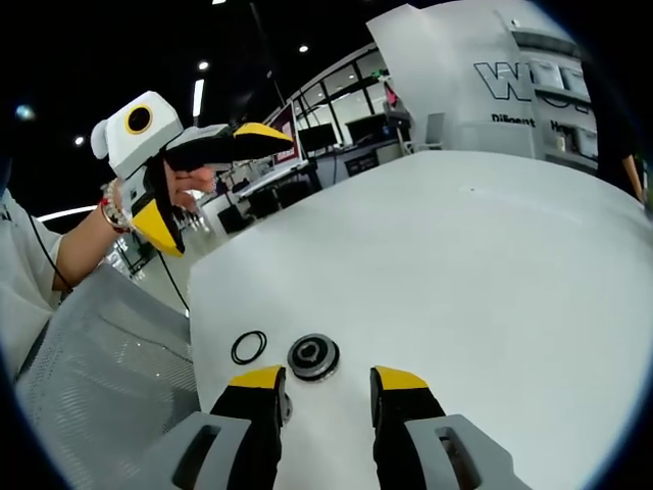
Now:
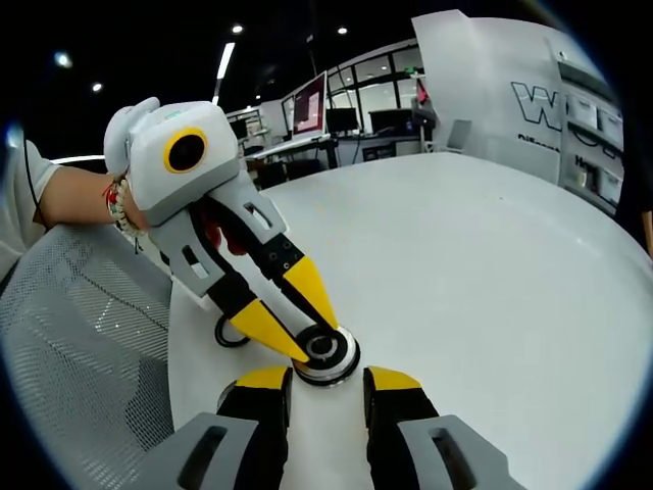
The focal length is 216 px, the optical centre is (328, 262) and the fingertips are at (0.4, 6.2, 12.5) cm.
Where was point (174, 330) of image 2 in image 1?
[199, 359]
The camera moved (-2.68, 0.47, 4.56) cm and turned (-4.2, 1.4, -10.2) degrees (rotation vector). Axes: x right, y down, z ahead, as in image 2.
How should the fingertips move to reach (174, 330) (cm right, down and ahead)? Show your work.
In image 1: (199, 359)
Lens distortion: too large to triangulate
Estimated depth ≈ 17.3 cm
Right of the camera ≈ -15.8 cm
Down from the camera ≈ 7.0 cm
Offset = (right, down, depth) − fingertips = (-15.8, 7.0, 17.3) − (0.4, 6.2, 12.5) = (-16.2, 0.8, 4.8) cm
Between the fingers? no
